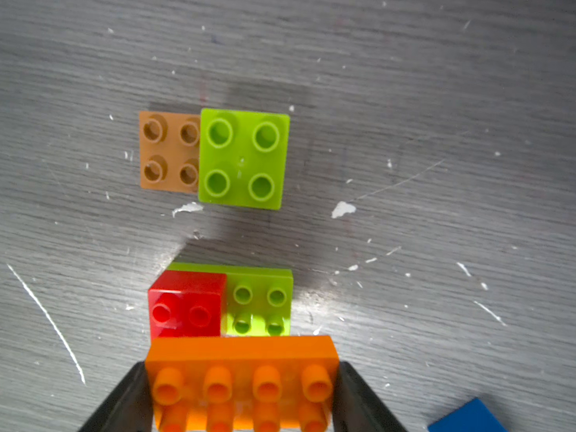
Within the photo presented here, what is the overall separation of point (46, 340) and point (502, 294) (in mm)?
244

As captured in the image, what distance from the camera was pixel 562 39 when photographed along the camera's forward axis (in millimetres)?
118

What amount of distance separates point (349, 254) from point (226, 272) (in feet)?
0.20

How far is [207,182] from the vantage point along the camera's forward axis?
90 millimetres

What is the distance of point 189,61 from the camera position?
0.11m

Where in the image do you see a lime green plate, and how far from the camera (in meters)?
[259, 301], 0.122 meters

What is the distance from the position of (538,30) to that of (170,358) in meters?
0.17

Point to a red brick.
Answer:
[185, 303]

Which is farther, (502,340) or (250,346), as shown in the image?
(502,340)

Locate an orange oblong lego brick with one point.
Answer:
(240, 388)

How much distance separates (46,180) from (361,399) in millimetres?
161

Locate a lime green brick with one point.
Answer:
(242, 158)

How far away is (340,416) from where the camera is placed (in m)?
0.09

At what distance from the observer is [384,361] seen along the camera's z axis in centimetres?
14.5

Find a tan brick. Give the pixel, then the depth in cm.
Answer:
(169, 156), 10.8 cm

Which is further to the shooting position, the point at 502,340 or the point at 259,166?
the point at 502,340

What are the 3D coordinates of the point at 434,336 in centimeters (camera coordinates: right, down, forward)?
(7.2, 5.7, 14.3)

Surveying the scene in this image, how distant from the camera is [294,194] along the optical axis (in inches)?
4.93

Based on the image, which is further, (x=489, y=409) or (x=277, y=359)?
(x=489, y=409)

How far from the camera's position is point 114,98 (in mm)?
112

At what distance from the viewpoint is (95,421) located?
0.06 m

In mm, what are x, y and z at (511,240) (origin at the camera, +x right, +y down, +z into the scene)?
(99, 11, 134)
